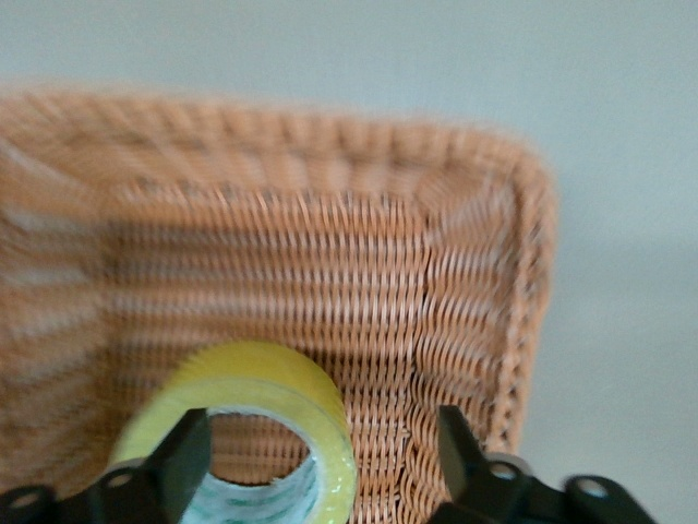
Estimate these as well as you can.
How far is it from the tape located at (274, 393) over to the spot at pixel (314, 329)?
Approx. 2.2 in
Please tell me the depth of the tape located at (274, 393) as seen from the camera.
Approx. 7.2 in
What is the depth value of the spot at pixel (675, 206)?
Approx. 9.6 in
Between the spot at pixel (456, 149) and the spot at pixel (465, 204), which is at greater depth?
The spot at pixel (465, 204)
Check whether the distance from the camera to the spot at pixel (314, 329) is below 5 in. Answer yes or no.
No
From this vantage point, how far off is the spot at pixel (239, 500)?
Approx. 9.4 in
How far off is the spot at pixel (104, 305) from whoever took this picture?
Approx. 8.7 in
